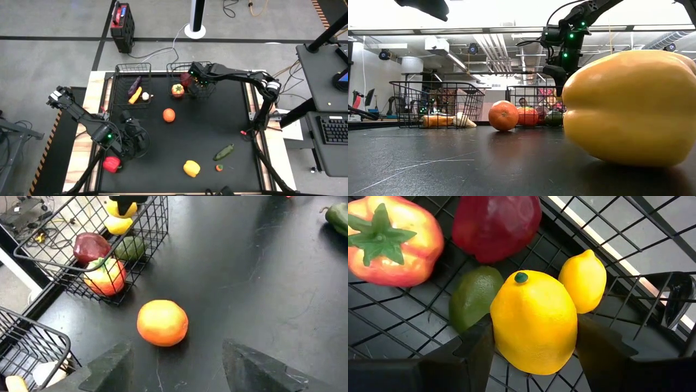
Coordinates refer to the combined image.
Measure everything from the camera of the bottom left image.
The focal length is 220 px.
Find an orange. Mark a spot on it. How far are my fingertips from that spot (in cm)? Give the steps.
Where the fingertips would meet: pixel (179, 347), depth ≈ 11.0 cm
Orange: pixel (163, 322), depth ≈ 30.8 cm
Ahead = object depth - fingertip depth = 30.8 - 11.0 = 19.8 cm
Right of the fingertips ≈ -0.4 cm
Down from the fingertips ≈ 0.1 cm
Distance = sqrt(ahead^2 + right^2 + down^2) = sqrt(19.8^2 + (-0.4)^2 + 0.1^2) = 19.8 cm
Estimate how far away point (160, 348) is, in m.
0.354
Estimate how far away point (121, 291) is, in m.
0.454
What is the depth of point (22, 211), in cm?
271.4
